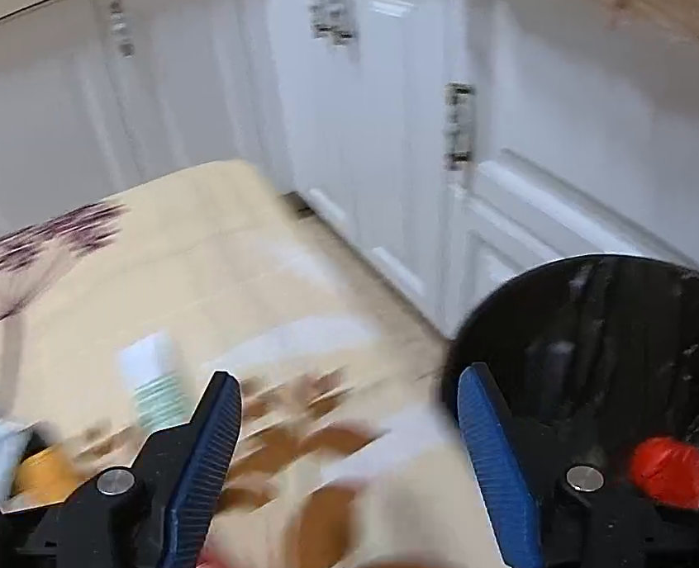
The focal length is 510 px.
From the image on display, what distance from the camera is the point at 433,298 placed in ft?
2.890

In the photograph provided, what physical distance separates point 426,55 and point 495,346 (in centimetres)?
42.8

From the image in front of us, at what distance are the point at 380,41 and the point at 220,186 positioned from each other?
1.555 ft

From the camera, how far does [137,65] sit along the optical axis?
895 millimetres

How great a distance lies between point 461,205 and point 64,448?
1.997 ft

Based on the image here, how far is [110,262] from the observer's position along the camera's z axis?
276 millimetres

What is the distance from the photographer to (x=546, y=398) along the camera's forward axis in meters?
0.367

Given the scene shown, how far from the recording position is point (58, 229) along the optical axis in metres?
0.307

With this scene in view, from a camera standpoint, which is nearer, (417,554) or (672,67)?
(417,554)

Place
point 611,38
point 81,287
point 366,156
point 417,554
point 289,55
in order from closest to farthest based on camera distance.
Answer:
point 417,554 → point 81,287 → point 611,38 → point 366,156 → point 289,55

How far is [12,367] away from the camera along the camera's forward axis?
221mm

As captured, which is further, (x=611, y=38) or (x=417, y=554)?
(x=611, y=38)

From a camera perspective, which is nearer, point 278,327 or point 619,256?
point 278,327

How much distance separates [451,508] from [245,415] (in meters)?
0.088

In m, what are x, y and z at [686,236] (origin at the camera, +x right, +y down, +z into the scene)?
(0.308, -0.039, 0.388)

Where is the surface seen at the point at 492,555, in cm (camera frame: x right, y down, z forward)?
(4.7, 9.0, 14.6)

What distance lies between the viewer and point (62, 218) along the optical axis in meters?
0.318

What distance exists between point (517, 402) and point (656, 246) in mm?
217

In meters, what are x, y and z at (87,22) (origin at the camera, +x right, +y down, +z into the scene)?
(-0.507, -0.496, 0.783)

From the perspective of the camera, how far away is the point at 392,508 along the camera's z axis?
16.3 centimetres

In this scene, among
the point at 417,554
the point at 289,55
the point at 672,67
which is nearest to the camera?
the point at 417,554

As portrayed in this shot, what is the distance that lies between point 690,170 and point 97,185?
3.509 feet

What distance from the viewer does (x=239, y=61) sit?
1007mm
